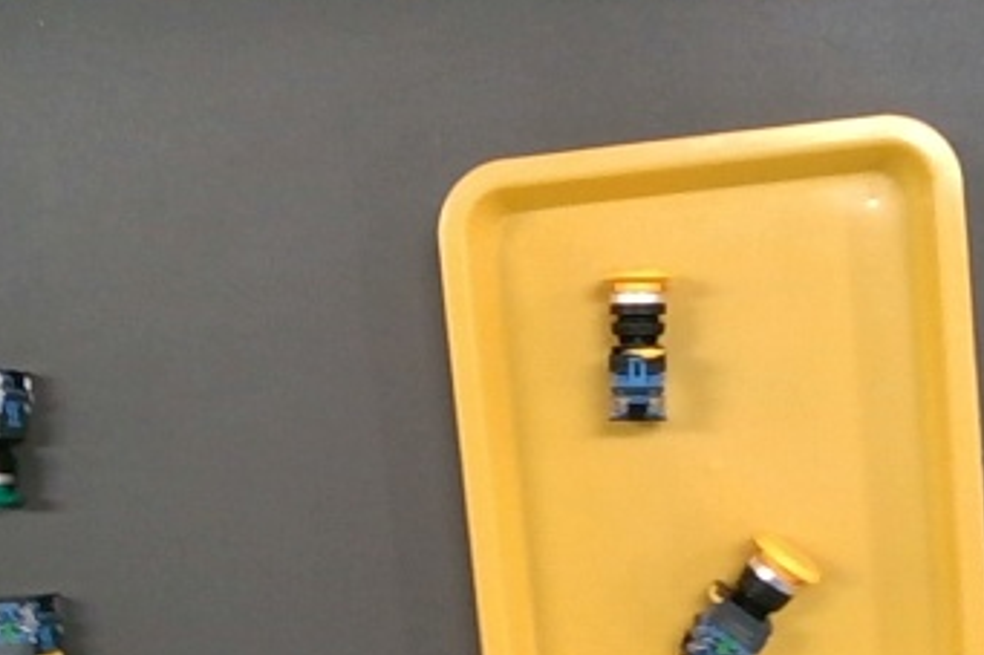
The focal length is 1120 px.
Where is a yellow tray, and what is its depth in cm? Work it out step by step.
Location: (812, 249)
Edges: (465, 478), (980, 435)
Size in the image = sqrt((980 - 465)^2 + (478 - 435)^2) = 517 px
Actual size: about 26.4 cm
Depth = focal length * actual size / size in the image = 1120 * 26.4 / 517 = 57.2 cm
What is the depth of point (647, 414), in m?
0.572
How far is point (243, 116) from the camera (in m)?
0.620
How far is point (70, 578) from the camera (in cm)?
66.1
